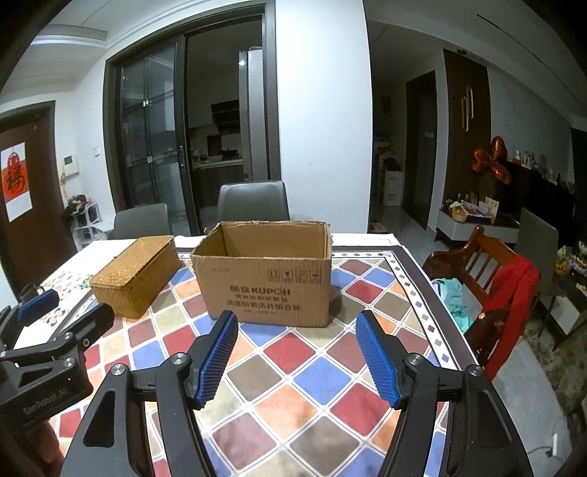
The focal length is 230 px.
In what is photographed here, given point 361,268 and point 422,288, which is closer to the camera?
point 422,288

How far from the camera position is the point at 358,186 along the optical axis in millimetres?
1431

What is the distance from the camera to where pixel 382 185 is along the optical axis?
11.122 feet

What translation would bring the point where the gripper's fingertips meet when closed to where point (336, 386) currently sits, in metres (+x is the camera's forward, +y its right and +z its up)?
(0.163, 0.058, -0.163)

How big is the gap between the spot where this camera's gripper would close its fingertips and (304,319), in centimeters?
27.6

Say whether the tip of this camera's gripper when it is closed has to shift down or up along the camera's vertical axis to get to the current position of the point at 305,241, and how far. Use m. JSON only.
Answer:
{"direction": "up", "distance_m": 0.060}

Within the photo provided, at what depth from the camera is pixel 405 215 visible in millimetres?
3124

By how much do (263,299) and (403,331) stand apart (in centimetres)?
26.8

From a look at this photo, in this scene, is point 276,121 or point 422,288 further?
point 276,121

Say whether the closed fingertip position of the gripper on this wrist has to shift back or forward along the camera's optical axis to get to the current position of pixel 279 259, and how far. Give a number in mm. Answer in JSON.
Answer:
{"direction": "forward", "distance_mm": 203}

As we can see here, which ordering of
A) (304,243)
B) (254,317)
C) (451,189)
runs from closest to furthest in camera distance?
1. (254,317)
2. (304,243)
3. (451,189)

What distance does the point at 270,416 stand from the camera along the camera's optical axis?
25.1cm

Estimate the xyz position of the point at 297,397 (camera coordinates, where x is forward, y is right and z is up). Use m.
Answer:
(0.279, 0.001, -0.208)

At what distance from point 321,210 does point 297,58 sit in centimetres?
105.9

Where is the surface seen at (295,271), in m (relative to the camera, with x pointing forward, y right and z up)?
(0.339, -0.001, -0.028)

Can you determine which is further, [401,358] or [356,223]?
[356,223]

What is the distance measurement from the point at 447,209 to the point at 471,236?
172.6 centimetres

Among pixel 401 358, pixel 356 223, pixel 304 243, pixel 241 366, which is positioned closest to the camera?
pixel 401 358

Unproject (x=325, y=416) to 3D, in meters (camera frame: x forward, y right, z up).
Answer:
(0.248, 0.039, -0.223)

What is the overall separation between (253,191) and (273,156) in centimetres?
36.1

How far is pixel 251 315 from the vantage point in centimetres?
40.1

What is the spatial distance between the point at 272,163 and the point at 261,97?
504 mm

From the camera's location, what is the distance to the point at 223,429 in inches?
8.89

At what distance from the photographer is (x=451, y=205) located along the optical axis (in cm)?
190.7

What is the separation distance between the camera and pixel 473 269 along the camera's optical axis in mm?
1691

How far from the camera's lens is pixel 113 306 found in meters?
0.394

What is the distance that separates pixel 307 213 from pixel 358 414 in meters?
1.387
